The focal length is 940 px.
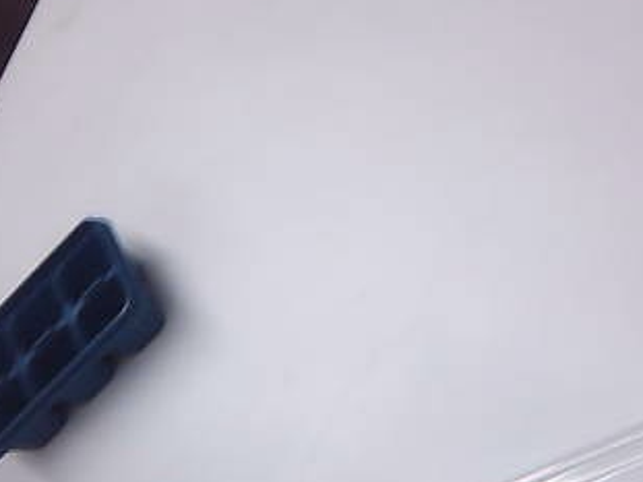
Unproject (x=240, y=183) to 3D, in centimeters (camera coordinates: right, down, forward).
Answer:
(-3.8, -2.7, 44.7)

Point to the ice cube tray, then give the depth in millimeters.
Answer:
(56,340), 439 millimeters

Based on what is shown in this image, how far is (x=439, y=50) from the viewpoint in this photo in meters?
0.408

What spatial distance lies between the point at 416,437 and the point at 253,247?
12.8cm

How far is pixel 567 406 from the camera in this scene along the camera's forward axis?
31.5 cm

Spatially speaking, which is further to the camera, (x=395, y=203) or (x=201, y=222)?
(x=201, y=222)

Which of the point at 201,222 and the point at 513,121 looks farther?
the point at 201,222

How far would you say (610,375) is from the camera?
31.1cm

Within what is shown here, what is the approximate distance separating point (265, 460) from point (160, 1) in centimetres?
28.0

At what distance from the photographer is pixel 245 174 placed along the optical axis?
1.469 feet

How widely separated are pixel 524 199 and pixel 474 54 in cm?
7.4

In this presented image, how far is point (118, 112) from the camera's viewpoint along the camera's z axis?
52.2 centimetres

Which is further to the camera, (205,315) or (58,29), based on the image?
(58,29)

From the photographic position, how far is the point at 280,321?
0.402 meters

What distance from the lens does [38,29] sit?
1.965 ft

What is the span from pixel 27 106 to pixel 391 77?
260mm

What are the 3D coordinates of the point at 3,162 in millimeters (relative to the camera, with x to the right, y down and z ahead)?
(-189, -46, 569)

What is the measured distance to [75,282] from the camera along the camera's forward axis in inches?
17.80

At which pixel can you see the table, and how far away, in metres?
(482, 164), 0.373 metres
